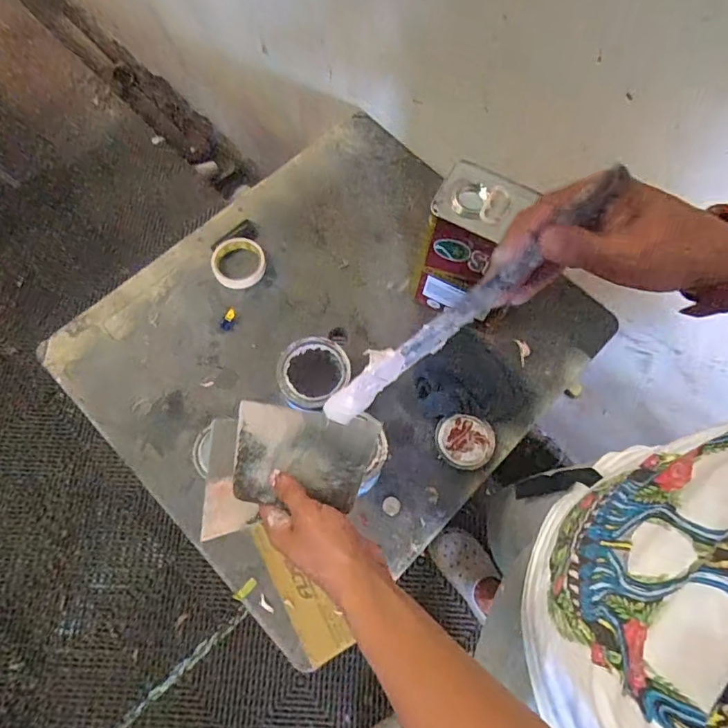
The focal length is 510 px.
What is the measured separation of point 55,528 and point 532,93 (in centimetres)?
150.2

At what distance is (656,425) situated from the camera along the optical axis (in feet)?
3.397

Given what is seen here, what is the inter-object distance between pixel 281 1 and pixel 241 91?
1.194ft

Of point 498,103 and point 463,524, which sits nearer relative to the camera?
point 498,103

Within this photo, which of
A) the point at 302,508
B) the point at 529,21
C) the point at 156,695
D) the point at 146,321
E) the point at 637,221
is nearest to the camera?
the point at 637,221

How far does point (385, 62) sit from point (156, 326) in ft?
2.042

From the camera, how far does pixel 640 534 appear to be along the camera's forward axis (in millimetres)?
338

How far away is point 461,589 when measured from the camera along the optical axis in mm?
1259

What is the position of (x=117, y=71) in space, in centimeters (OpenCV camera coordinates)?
(-91.0, -108.1, 189.4)

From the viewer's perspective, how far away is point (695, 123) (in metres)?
0.599

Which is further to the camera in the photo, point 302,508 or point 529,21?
point 529,21

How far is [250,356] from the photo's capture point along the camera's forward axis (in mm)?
861

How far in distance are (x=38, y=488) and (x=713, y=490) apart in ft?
5.211

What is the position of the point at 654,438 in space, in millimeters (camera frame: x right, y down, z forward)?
(603, 154, 1061)

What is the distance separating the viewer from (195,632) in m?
1.266

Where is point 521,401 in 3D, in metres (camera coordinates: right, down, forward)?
(0.261, 0.061, 0.848)

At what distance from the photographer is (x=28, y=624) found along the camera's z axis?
51.06 inches

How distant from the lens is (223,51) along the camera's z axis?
4.328ft

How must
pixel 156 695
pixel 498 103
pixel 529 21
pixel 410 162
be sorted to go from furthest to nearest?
pixel 156 695, pixel 410 162, pixel 498 103, pixel 529 21

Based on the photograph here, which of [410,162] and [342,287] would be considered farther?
[410,162]

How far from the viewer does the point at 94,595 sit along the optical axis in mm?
1297

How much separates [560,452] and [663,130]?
3.273 ft

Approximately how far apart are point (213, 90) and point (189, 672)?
5.240ft
